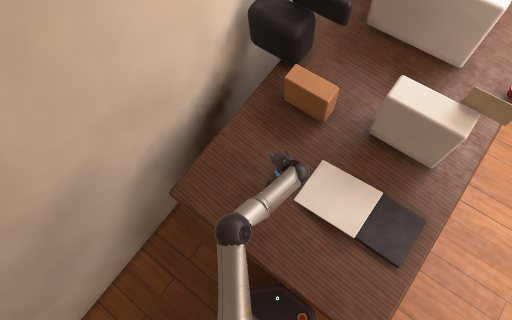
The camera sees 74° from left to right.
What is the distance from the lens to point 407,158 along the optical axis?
56.86 inches

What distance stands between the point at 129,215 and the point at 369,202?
1.24 m

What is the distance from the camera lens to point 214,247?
7.022 feet

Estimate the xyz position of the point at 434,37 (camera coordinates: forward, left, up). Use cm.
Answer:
(152.9, -80.0, 54.9)

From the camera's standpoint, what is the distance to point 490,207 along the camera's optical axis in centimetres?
210.0

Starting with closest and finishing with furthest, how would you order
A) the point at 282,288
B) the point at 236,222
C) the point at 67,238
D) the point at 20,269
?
the point at 236,222 → the point at 20,269 → the point at 67,238 → the point at 282,288

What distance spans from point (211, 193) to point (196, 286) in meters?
0.89

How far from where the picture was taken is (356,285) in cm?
127.6

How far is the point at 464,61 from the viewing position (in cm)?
153.4

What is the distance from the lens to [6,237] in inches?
47.59

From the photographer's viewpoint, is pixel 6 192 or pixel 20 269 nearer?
pixel 6 192

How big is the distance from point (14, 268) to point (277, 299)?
1176 millimetres

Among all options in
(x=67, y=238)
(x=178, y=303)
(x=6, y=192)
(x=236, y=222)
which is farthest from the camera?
(x=178, y=303)

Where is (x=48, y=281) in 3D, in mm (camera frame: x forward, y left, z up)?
(1561, 949, -556)

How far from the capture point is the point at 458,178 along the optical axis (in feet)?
4.58

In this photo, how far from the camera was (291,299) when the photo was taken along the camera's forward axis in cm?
175.9

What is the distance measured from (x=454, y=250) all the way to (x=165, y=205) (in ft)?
5.79

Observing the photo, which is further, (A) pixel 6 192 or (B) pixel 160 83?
(B) pixel 160 83

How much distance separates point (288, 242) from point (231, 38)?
3.351 ft

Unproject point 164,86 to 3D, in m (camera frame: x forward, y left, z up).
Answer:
(1.469, 0.394, 0.316)

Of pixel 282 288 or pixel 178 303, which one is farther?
pixel 178 303

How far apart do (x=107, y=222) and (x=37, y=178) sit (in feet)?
1.88

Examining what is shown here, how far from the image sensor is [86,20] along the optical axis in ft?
3.28
